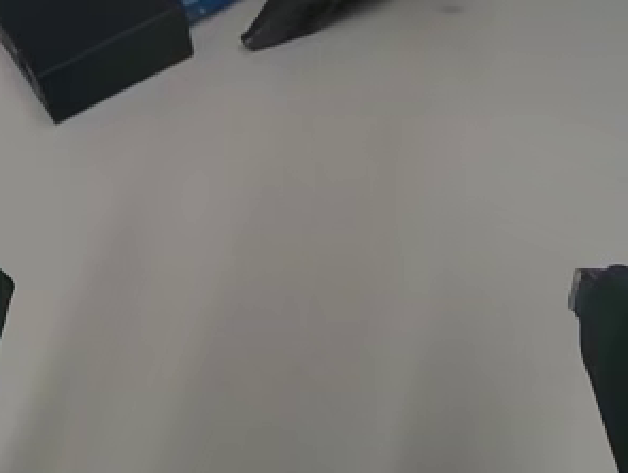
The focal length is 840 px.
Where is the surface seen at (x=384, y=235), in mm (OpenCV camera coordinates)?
(16, 0, 194)

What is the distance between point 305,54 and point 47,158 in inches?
2.88

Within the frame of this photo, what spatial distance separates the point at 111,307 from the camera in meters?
0.19

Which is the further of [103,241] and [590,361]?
[103,241]

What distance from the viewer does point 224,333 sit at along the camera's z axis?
7.16 inches

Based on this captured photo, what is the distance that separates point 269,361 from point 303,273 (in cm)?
2.2

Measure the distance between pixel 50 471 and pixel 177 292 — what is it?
47 mm

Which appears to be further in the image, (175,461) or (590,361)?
(175,461)

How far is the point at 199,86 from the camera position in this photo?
0.724 ft

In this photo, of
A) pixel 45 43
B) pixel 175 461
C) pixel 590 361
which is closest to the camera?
pixel 590 361

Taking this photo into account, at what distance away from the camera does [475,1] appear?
231 millimetres

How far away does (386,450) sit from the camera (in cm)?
16.8

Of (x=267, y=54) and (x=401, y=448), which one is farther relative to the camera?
(x=267, y=54)

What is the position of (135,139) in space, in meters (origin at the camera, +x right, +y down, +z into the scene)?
(-0.046, -0.025, 0.212)

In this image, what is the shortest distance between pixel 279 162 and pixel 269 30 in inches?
1.60

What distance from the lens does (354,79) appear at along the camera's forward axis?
0.22 m

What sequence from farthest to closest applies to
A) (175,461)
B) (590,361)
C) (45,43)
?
(45,43) > (175,461) > (590,361)

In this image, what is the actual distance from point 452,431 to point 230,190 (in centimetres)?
7.6

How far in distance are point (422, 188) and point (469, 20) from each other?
5.6cm

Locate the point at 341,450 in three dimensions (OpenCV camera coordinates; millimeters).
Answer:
(5, 42, 168)

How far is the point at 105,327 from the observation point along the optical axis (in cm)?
18.3

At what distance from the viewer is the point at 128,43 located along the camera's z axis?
21.2cm

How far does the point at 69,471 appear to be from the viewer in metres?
0.17
